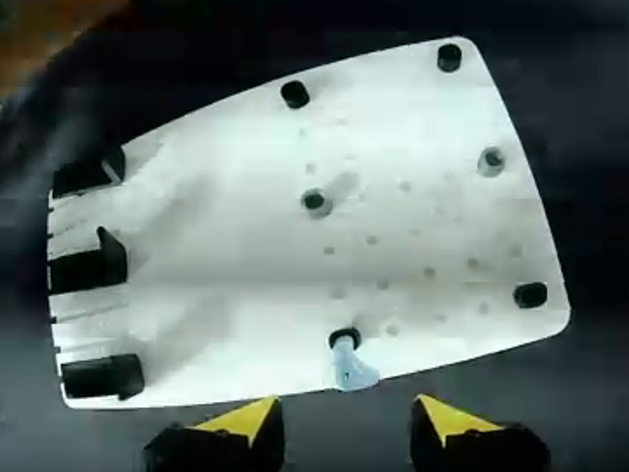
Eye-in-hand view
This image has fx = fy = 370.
Say how far point (405, 415) is from point (131, 213). Give it in cm.
Answer:
18.1 cm
Need depth of point (260, 75) from the camera. Give it in cm.
Answer:
20.3 cm
What's the distance to point (405, 415) from the camera position (cm)?
Answer:
14.5 cm
Depth of point (371, 140) from the viewer (cm)?
Answer:
17.0 cm
So how far away from us is point (131, 213) in this picture (cm)?
Answer:
19.8 cm
